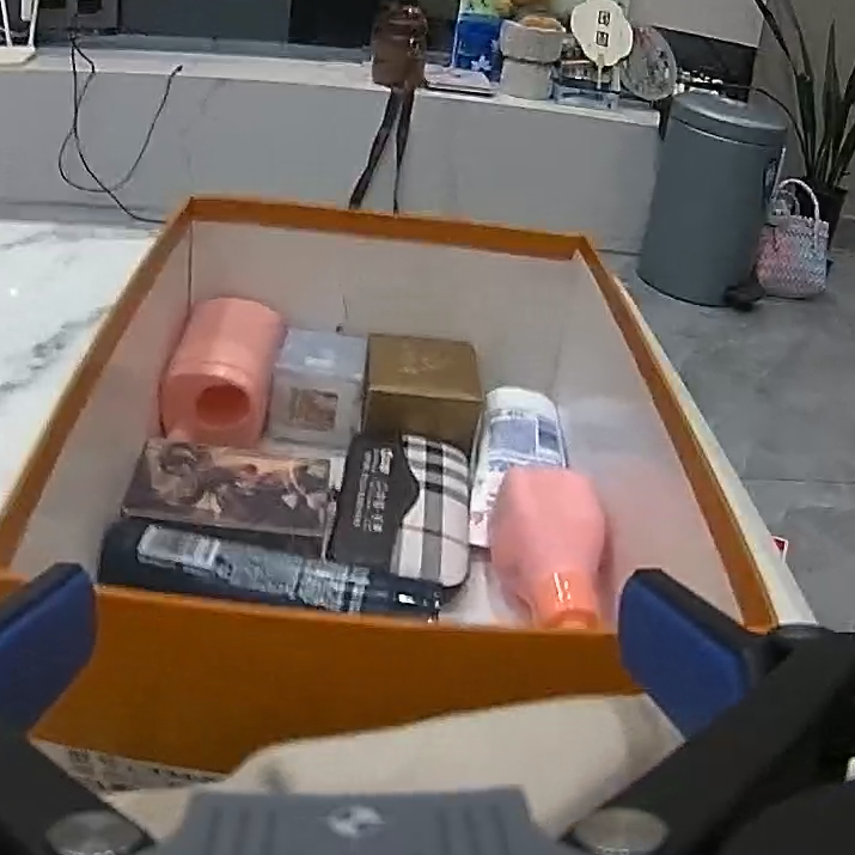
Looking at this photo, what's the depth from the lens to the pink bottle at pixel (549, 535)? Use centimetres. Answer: 35.9 cm
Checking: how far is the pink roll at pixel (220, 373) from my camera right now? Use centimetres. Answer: 43.0 cm
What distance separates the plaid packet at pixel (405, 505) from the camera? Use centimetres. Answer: 40.1 cm
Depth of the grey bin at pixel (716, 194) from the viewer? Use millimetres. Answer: 1659 mm
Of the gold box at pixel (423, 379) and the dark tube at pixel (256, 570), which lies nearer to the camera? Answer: the dark tube
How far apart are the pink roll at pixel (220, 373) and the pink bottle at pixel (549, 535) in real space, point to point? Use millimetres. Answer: 174 mm
